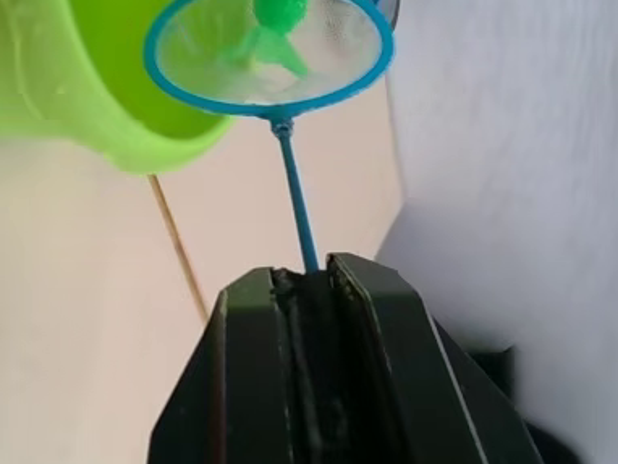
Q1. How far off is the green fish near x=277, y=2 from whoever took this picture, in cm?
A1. Around 20.5 centimetres.

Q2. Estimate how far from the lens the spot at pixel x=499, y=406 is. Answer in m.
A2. Around 0.064 metres.

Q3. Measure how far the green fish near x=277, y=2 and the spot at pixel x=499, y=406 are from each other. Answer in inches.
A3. Around 6.7 inches.

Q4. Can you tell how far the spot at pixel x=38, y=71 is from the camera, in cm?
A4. Around 17.3 centimetres.

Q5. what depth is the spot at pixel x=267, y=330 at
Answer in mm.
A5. Around 69 millimetres.

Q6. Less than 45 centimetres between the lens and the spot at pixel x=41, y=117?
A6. Yes.

